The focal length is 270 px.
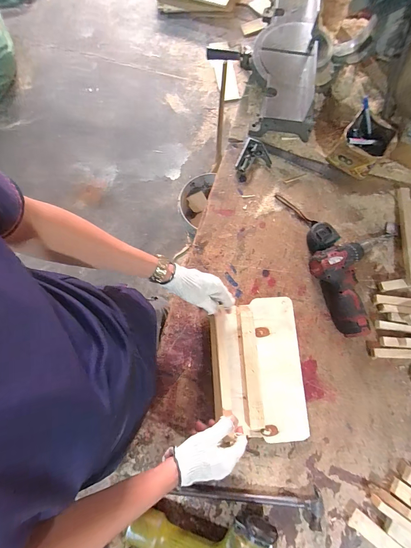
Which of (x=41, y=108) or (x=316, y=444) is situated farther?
(x=41, y=108)

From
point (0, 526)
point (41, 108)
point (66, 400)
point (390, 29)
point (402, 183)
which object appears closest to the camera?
point (0, 526)

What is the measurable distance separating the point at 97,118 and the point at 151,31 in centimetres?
61.7

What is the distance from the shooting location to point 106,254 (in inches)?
17.34

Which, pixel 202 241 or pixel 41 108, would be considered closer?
pixel 202 241

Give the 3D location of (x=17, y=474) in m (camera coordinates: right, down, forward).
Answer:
(-0.150, 0.160, 0.217)

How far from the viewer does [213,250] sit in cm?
64.4

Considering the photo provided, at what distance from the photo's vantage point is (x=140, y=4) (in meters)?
1.548

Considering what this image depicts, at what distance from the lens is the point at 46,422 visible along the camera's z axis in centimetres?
24.4

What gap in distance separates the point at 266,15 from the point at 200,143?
0.748m

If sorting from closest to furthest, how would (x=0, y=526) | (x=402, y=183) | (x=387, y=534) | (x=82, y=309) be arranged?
1. (x=0, y=526)
2. (x=82, y=309)
3. (x=387, y=534)
4. (x=402, y=183)

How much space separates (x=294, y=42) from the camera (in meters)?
0.687

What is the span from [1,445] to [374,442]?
62.5 centimetres

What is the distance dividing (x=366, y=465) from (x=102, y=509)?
1.584 ft

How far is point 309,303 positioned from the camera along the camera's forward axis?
0.610m

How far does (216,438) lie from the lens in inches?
18.31

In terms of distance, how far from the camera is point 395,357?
569 millimetres

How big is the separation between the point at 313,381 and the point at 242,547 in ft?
1.000

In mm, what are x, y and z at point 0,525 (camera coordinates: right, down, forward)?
(-157, 193, 208)

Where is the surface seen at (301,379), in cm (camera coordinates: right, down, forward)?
(19.9, 22.0, 56.3)

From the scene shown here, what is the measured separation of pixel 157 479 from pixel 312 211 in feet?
2.030

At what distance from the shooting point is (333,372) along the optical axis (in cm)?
57.0

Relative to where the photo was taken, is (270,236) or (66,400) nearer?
(66,400)
